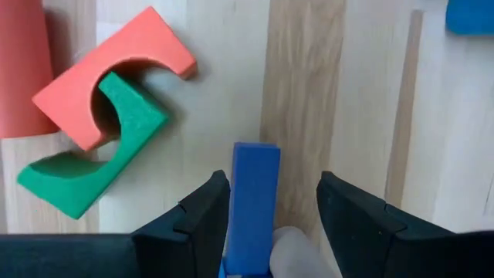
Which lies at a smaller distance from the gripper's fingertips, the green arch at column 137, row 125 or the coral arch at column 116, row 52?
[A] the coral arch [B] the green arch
B
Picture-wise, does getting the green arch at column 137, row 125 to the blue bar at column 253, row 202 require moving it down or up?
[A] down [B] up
A
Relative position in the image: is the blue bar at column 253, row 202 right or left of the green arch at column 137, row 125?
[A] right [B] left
A
